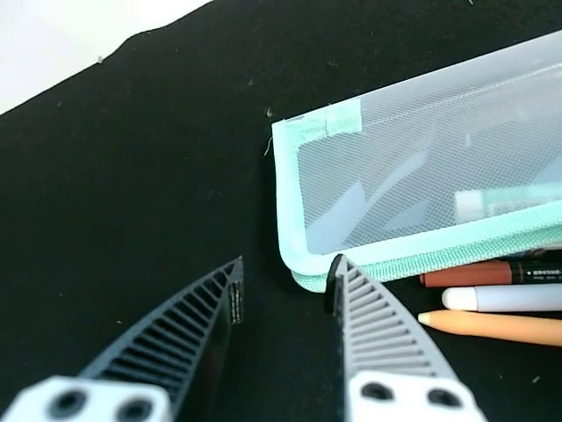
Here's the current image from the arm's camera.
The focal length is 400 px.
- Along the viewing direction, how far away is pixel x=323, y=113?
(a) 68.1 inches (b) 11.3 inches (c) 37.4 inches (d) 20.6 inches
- (b) 11.3 inches
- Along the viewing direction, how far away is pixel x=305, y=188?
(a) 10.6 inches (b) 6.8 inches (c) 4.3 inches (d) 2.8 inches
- (a) 10.6 inches
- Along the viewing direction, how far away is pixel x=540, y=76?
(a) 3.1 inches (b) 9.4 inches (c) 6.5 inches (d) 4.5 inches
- (b) 9.4 inches
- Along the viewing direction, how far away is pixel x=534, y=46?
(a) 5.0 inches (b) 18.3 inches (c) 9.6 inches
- (c) 9.6 inches
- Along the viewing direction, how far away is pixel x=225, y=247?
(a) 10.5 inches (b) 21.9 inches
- (a) 10.5 inches
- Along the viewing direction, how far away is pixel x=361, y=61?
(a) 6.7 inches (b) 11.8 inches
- (b) 11.8 inches
